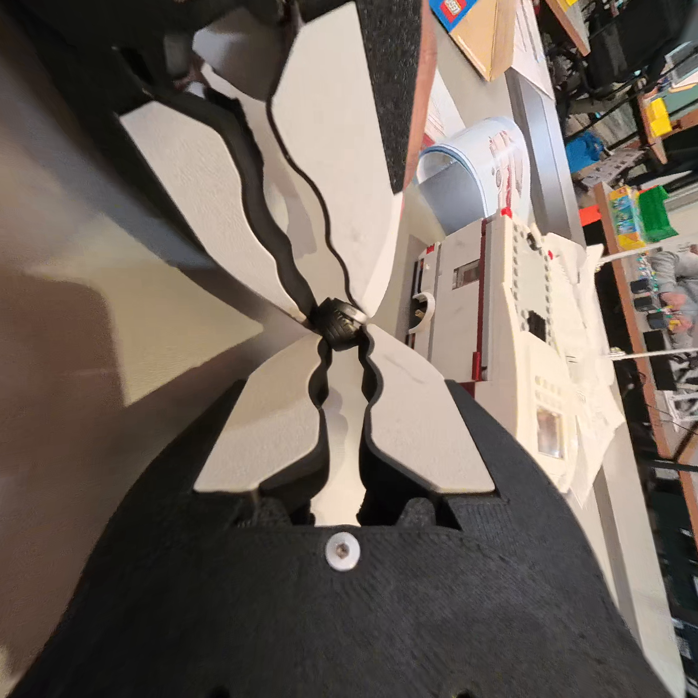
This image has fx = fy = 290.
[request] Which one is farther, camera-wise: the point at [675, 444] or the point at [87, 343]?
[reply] the point at [675, 444]
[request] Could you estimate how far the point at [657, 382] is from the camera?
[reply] approximately 124.1 centimeters
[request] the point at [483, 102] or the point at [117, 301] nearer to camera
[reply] the point at [117, 301]
